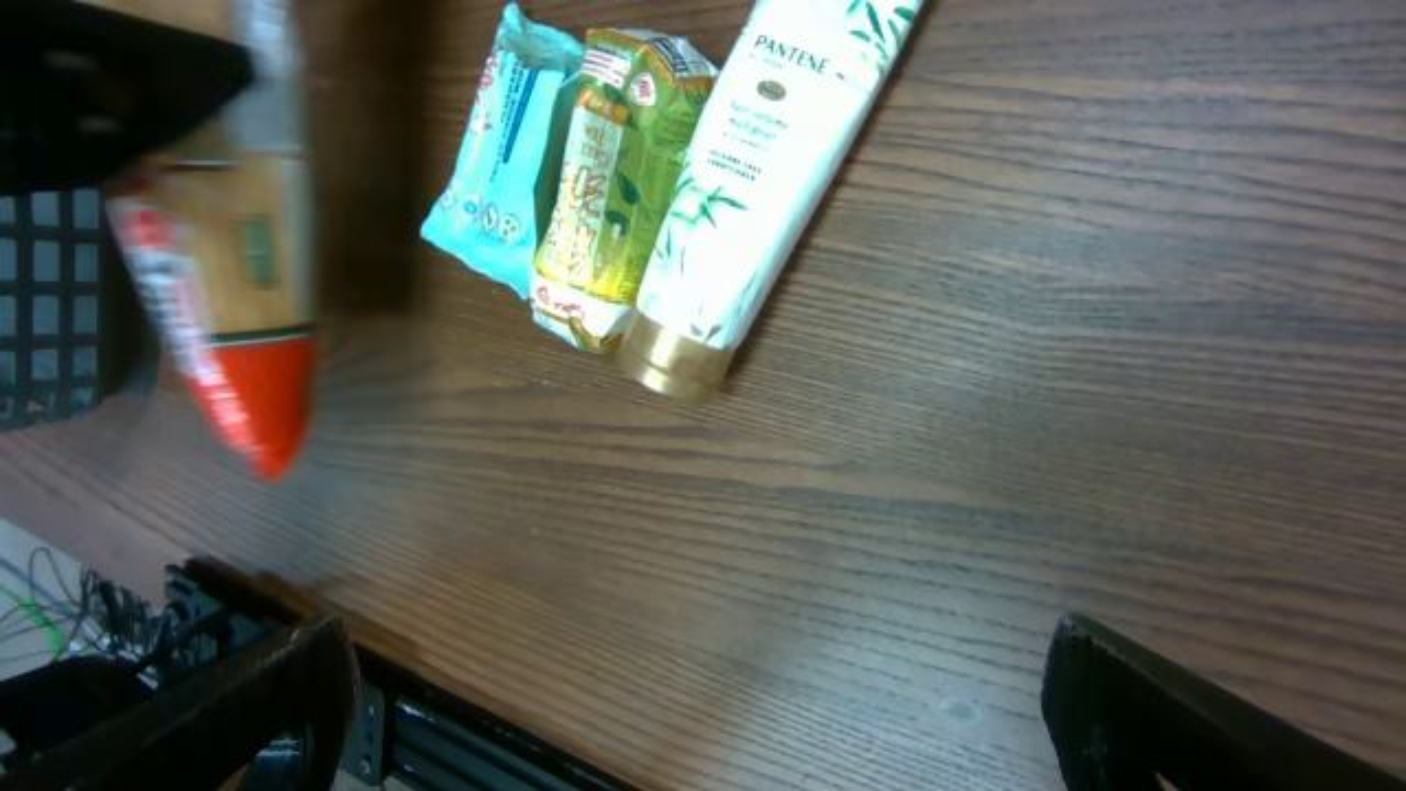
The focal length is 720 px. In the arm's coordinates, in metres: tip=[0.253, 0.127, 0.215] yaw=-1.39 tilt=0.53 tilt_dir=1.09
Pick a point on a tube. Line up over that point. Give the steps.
Tube: at (813, 56)
Where the gripper would land: (927, 423)
Error right in the picture ≈ -0.046 m
Error up in the picture ≈ 0.146 m
Picture right, in the arm's axes = (cos(yaw), sin(yaw)) = (cos(-1.39), sin(-1.39)) = (0.180, -0.984)
Picture up, in the arm's axes = (-sin(yaw), cos(yaw)) = (0.984, 0.180)
Move = error right × picture right + error up × picture up = -0.046 × (0.180, -0.984) + 0.146 × (0.984, 0.180) = (0.135, 0.072) m
Goal = tip + move = (0.253, 0.127) + (0.135, 0.072) = (0.388, 0.199) m
Distance to move = √(0.135² + 0.072²) = 0.153 m
Lined up before the move (within 0.02 m)? 0.153 ≥ 0.02, so no
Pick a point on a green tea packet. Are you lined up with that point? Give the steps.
Green tea packet: at (646, 75)
Where the gripper would land: (927, 423)
Error right in the picture ≈ -0.114 m
Error up in the picture ≈ 0.144 m
Picture right, in the arm's axes = (cos(yaw), sin(yaw)) = (cos(-1.39), sin(-1.39)) = (0.180, -0.984)
Picture up, in the arm's axes = (-sin(yaw), cos(yaw)) = (0.984, 0.180)
Move = error right × picture right + error up × picture up = -0.114 × (0.180, -0.984) + 0.144 × (0.984, 0.180) = (0.121, 0.138) m
Goal = tip + move = (0.253, 0.127) + (0.121, 0.138) = (0.374, 0.265) m
Distance to move = √(0.121² + 0.138²) = 0.184 m
Lined up (within 0.02 m)? 0.184 ≥ 0.02, so no
